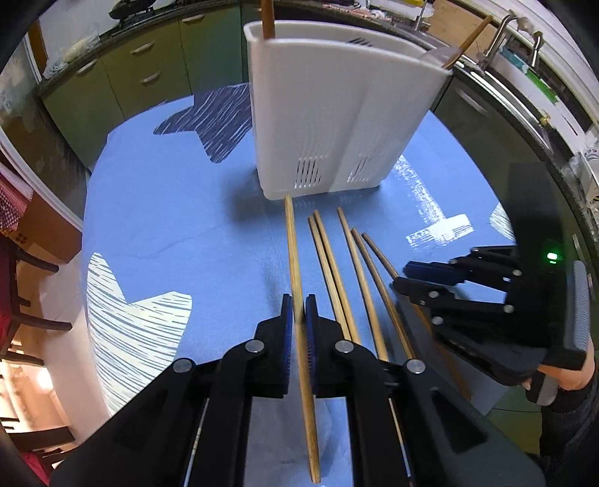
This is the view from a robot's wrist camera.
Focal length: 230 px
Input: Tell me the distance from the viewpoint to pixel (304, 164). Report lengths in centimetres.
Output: 18.0
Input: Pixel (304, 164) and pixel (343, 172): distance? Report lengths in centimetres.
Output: 4.3
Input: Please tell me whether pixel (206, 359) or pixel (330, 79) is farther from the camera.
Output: pixel (206, 359)
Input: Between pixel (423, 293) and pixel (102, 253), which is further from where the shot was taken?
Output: pixel (102, 253)
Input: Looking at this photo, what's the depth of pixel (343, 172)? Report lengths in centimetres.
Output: 20.2
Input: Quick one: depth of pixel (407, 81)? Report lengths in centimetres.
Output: 10.9
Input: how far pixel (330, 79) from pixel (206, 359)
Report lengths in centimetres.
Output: 21.5
